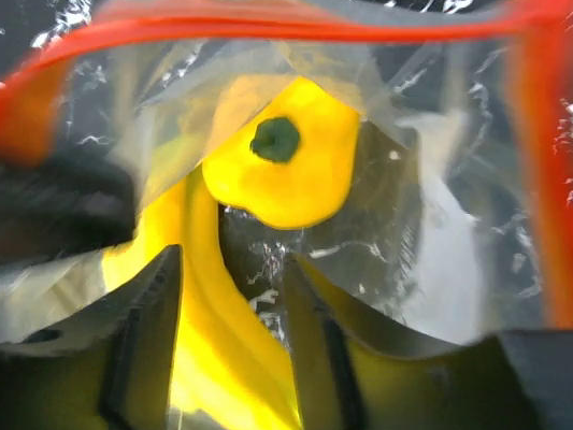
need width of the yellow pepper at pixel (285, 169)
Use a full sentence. The true width of the yellow pepper at pixel (285, 169) is 6.5 centimeters.
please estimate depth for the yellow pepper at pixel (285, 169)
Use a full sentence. From the viewpoint of this photo, the yellow pepper at pixel (285, 169) is 18.4 centimeters away.
